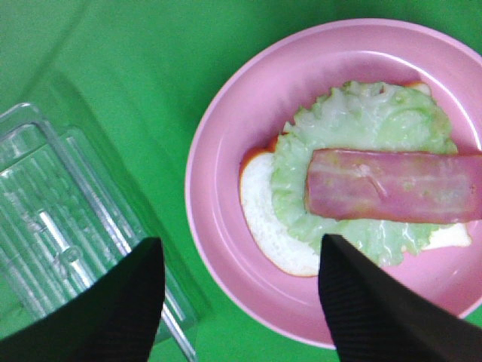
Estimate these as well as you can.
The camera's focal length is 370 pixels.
how far sideways is the bacon from the tool tip
It comes to 9.6 cm to the right.
What lateral correction lines the TCP up with the plate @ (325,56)?
5.5 cm to the right, approximately.
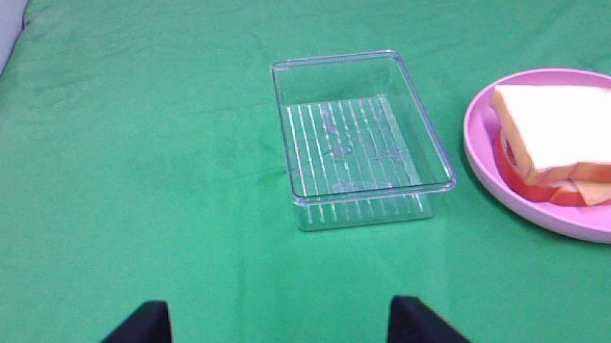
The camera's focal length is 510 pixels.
how far sideways is the plate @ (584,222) from the tool tip
It comes to 26.4 cm to the right.
What lateral correction lines the TCP up with the bread @ (556,126)?
24.6 cm to the right, approximately.
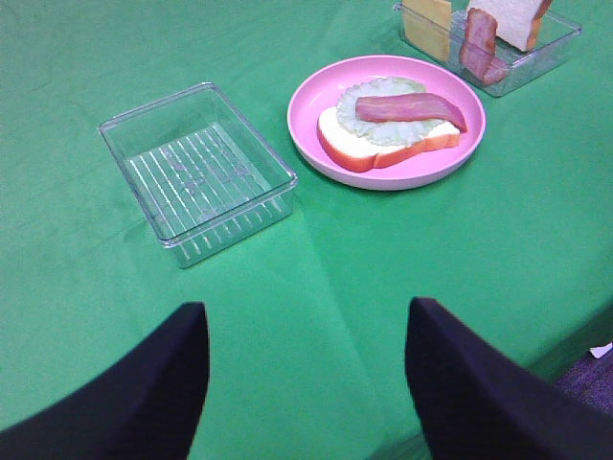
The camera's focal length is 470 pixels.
how far sideways is the bacon @ (414,105) from the tool tip
It comes to 12.6 cm to the right.
